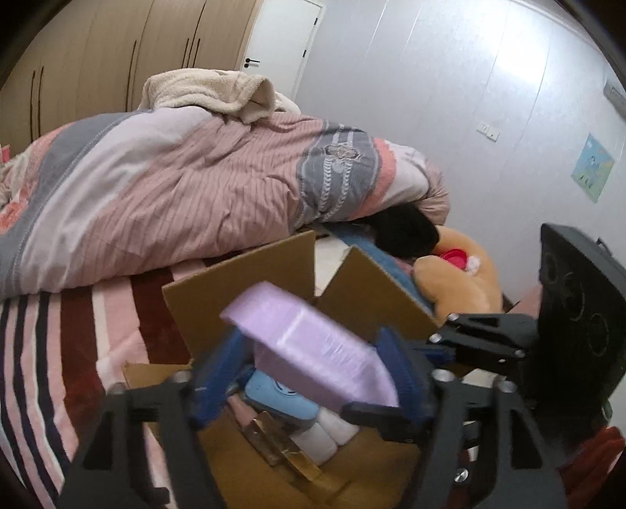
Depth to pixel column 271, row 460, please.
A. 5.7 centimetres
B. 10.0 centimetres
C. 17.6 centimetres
C. 17.6 centimetres
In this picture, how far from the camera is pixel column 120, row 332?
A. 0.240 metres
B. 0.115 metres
A. 0.240 metres
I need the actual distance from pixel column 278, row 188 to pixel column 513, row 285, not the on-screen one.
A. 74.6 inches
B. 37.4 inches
A. 74.6 inches
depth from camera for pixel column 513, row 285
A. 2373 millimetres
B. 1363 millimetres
B. 1363 millimetres
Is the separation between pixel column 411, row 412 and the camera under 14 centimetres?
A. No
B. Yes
B. Yes
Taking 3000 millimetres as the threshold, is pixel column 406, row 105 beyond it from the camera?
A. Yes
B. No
B. No
